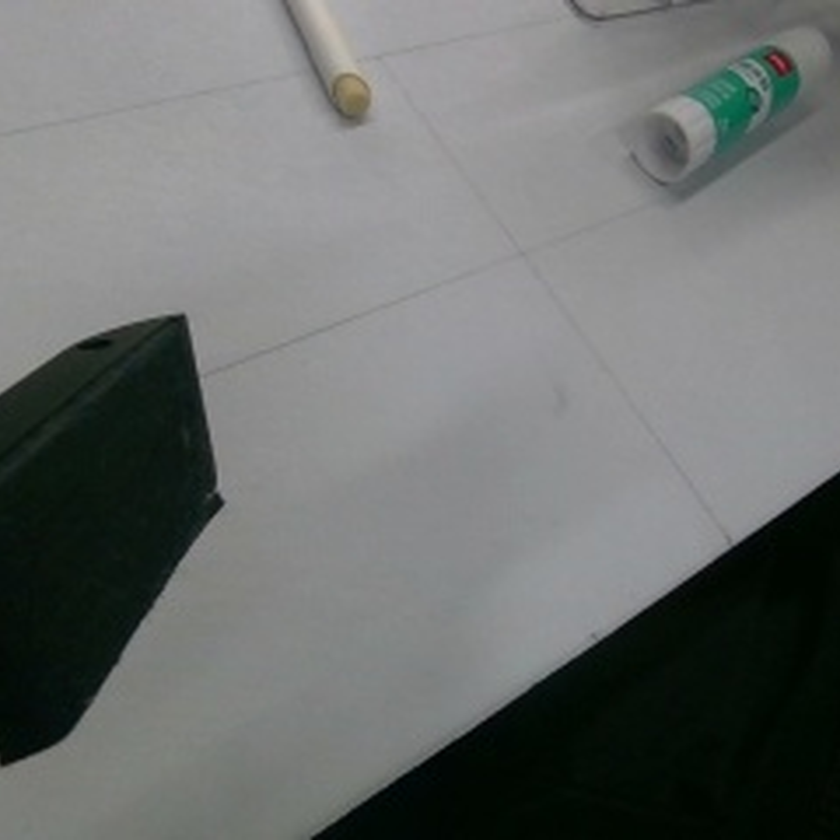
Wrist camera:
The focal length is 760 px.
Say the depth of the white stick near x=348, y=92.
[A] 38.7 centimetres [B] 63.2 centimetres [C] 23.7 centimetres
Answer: C
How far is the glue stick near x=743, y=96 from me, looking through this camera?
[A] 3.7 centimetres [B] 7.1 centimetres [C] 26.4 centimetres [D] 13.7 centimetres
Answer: C
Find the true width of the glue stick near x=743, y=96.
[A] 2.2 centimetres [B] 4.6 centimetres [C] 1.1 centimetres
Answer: A
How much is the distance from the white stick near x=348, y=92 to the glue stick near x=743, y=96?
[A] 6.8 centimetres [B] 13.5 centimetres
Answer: B
